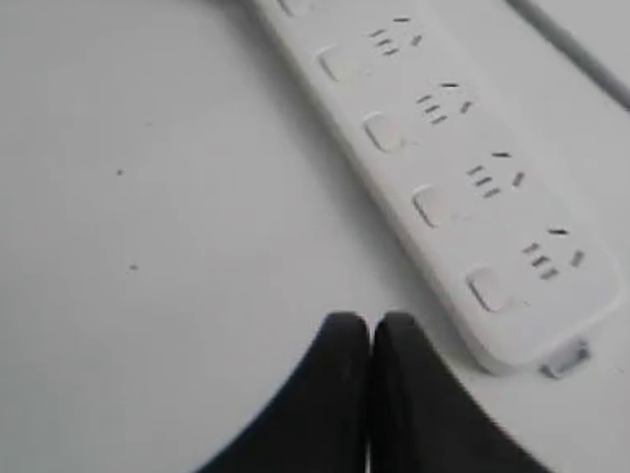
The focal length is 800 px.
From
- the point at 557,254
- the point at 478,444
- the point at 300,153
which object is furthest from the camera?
the point at 300,153

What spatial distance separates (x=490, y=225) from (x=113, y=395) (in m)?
0.180

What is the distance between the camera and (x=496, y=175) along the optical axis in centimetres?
36.0

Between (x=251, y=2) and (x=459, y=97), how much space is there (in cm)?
12.9

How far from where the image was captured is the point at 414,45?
38.8 centimetres

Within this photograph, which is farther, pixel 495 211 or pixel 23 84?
pixel 23 84

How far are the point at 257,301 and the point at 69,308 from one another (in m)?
0.085

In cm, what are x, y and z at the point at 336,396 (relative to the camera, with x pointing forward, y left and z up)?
(9.1, -0.2, -1.8)

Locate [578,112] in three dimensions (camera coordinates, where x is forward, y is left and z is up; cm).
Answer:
(40.7, -13.6, 6.4)

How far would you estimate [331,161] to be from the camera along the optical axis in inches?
15.54

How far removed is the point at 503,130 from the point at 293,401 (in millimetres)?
301

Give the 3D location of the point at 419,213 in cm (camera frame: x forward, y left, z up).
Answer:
(35.7, -4.7, 1.0)

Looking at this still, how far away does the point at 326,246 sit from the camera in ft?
1.248

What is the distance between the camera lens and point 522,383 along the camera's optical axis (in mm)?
356

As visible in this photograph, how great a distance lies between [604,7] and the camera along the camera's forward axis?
43.1 centimetres

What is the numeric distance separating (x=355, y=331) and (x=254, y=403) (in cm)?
25.7

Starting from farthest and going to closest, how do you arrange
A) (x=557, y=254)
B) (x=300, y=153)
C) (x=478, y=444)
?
(x=300, y=153), (x=557, y=254), (x=478, y=444)

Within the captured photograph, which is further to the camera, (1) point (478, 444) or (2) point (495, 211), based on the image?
(2) point (495, 211)

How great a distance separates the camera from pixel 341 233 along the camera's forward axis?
0.383 meters

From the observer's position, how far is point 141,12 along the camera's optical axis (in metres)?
0.429

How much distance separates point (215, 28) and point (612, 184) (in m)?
0.218

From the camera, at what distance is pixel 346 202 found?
1.272ft

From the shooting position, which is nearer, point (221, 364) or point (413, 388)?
point (413, 388)
